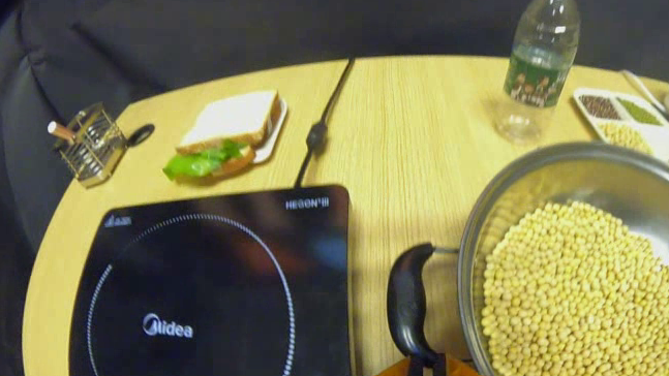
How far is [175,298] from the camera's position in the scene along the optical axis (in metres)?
0.20

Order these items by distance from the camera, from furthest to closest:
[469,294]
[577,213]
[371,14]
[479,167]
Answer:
[371,14], [479,167], [577,213], [469,294]

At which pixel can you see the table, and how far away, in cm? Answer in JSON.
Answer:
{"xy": [408, 126], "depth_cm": 36.3}

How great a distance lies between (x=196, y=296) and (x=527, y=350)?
0.22m

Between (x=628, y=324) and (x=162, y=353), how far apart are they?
13.12 inches

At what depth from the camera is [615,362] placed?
13.2cm

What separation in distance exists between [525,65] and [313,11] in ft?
1.18

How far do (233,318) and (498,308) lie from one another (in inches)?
6.84

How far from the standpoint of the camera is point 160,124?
496 millimetres

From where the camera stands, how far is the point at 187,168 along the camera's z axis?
0.33 metres

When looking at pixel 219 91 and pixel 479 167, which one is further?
pixel 219 91

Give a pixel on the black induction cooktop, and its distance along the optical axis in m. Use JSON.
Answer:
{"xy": [211, 332], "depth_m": 0.182}

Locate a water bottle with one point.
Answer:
[542,58]

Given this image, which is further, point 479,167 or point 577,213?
point 479,167

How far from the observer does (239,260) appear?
8.48 inches

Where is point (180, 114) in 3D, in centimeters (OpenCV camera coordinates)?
(-26.6, -14.3, 50.6)

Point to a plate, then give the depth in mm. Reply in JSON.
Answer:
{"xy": [269, 143], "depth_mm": 367}

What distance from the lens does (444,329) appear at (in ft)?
0.65

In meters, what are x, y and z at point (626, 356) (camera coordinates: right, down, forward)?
(0.194, 0.133, 0.132)

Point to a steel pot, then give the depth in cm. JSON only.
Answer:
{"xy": [644, 187], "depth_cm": 18.0}

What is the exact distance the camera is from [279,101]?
0.42 m

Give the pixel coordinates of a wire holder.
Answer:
[91, 144]

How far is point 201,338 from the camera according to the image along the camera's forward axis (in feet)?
0.59
